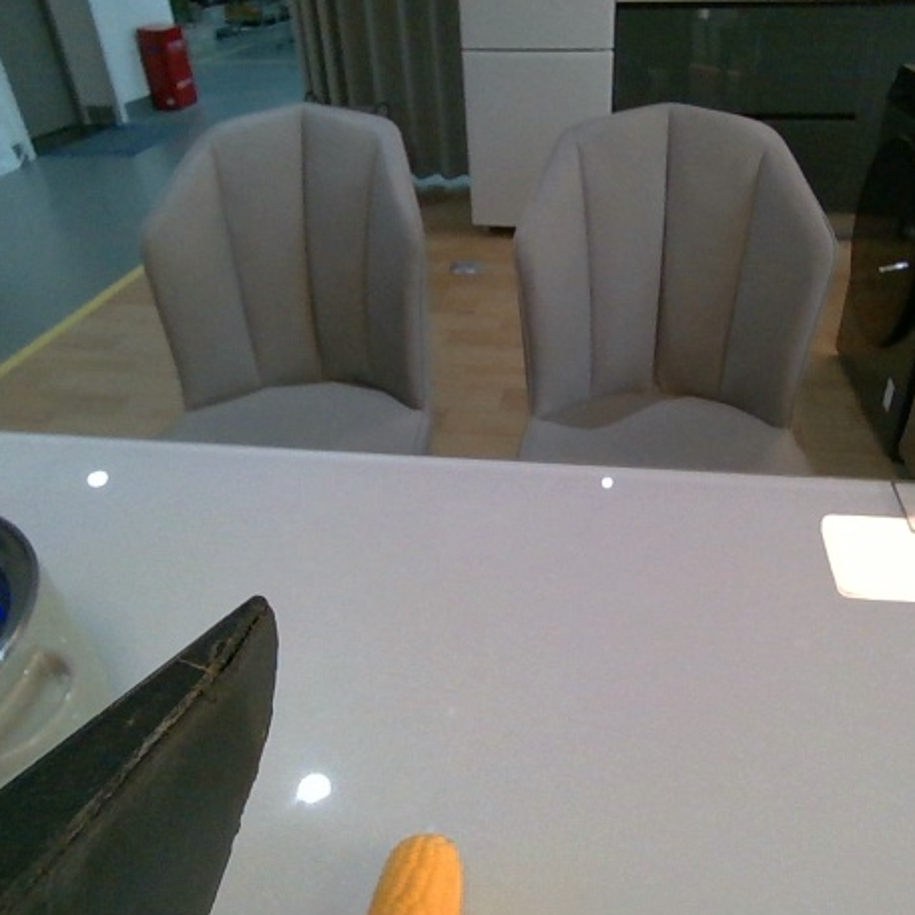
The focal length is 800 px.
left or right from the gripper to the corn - left
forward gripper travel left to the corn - 14.3cm
